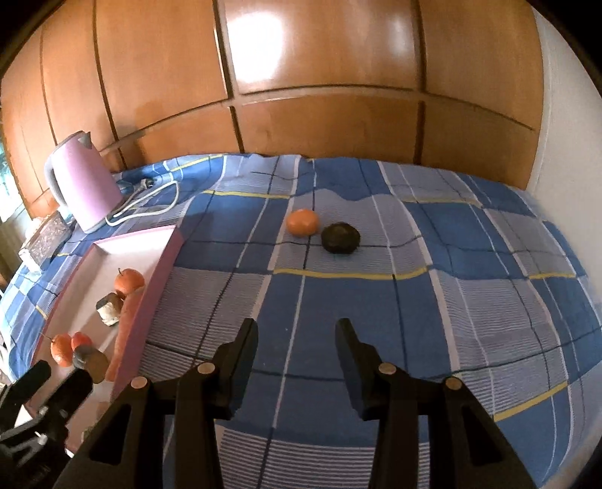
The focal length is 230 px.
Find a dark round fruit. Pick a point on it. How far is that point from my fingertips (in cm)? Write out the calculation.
Where the fingertips would meet: at (297, 326), depth ≈ 12.9 cm
Dark round fruit: at (339, 236), depth ≈ 24.4 cm
Ahead = object depth - fingertip depth = 24.4 - 12.9 = 11.5 cm
Right of the fingertips ≈ 4.6 cm
Down from the fingertips ≈ -6.4 cm
Straight-line distance = sqrt(ahead^2 + right^2 + down^2) = sqrt(11.5^2 + 4.6^2 + (-6.4)^2) = 13.9 cm
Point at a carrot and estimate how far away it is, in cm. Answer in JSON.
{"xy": [132, 301], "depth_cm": 18.5}
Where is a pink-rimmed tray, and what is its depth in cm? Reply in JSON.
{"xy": [151, 252], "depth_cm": 28.1}
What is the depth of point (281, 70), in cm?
32.9
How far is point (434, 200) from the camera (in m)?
0.31
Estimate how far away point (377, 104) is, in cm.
35.5
